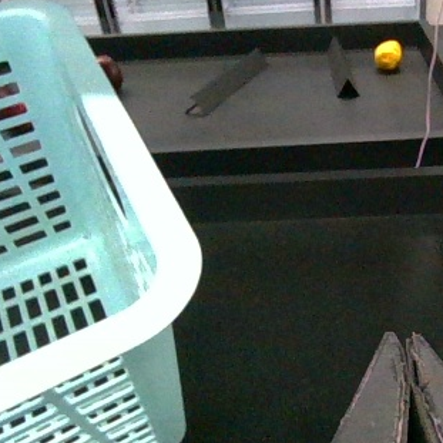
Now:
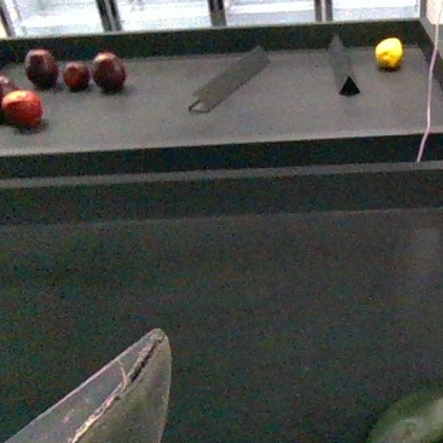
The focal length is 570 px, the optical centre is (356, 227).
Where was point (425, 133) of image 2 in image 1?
[424, 137]
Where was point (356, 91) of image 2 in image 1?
[355, 95]
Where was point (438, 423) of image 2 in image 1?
hidden
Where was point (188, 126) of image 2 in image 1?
[186, 130]
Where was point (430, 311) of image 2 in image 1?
[430, 319]
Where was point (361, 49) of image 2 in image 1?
[359, 51]
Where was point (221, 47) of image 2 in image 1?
[219, 50]
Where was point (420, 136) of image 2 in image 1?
[420, 140]
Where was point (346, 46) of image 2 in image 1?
[345, 48]
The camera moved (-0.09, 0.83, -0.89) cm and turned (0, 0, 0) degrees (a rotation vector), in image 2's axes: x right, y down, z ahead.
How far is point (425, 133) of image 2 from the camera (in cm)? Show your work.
Match in image 1: (424, 137)
Lens distortion: small
Without the rotation = (424, 137) rotated by (0, 0, 0) degrees = (424, 137)
Parallax in y = 137 - 133 = 4 px, too small to triangulate
Depth ≈ 94.3 cm
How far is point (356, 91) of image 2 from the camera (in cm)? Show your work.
Match in image 1: (355, 95)
Lens distortion: small
Without the rotation = (355, 95) rotated by (0, 0, 0) degrees = (355, 95)
Parallax in y = 95 - 91 = 4 px, too small to triangulate
Depth ≈ 128.3 cm
